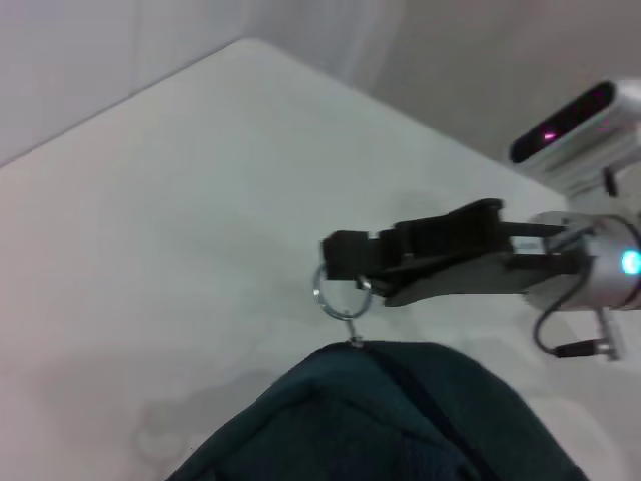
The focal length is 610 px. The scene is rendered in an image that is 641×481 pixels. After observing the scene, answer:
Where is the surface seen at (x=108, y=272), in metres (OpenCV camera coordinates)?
(-0.145, 0.020, 0.432)

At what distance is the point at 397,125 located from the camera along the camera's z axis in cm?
69.5

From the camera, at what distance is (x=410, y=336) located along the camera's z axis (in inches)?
19.02

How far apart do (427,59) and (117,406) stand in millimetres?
1254

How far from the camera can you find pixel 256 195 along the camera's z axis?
540 mm

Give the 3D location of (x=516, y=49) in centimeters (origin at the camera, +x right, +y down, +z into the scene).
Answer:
(43.6, -41.9, 133.0)

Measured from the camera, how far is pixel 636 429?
488 mm

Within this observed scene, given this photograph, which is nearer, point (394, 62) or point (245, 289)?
point (245, 289)

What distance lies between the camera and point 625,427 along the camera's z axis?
0.486 m

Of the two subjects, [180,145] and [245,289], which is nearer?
[245,289]

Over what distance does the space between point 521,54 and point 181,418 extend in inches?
47.50

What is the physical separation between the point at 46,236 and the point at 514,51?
46.02 inches

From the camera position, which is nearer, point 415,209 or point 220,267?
point 220,267

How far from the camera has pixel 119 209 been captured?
0.475 m

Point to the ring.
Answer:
[341,293]

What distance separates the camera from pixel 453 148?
2.294 feet

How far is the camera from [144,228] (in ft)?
1.543

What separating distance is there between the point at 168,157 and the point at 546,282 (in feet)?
1.115
